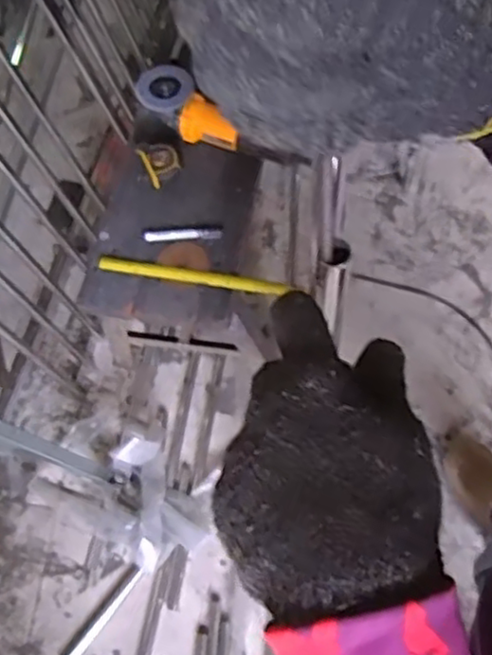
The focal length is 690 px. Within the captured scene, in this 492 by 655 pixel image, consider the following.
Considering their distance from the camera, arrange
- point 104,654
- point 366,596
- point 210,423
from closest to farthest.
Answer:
1. point 366,596
2. point 104,654
3. point 210,423

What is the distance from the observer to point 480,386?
4.500 feet

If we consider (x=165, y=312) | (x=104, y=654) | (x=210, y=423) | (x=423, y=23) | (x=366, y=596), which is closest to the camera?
(x=423, y=23)

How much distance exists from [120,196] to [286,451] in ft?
3.02

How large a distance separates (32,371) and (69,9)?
71.1 cm

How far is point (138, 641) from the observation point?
1231mm

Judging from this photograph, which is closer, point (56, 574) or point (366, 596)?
point (366, 596)

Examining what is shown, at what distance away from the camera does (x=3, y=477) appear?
1366 mm

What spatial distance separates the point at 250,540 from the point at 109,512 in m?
1.10

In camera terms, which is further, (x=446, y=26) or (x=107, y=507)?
(x=107, y=507)

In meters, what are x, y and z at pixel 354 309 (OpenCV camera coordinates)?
(0.227, -0.037, 1.446)

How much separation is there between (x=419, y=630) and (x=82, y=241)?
4.538ft

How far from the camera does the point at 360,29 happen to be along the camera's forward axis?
175 millimetres

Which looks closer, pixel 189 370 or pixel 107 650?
pixel 107 650

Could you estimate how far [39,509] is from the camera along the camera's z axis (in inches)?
52.41

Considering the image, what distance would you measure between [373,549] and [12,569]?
1200 mm

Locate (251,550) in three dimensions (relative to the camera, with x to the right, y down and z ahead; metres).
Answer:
(0.002, 0.090, 0.281)

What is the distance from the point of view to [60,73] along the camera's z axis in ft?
5.70

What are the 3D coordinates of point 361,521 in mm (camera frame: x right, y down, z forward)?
(43, 71, 255)

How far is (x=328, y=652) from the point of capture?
240mm

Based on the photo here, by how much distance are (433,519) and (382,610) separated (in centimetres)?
4.4

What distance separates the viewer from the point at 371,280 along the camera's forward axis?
1.47m

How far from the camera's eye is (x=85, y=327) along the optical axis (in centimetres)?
145.8
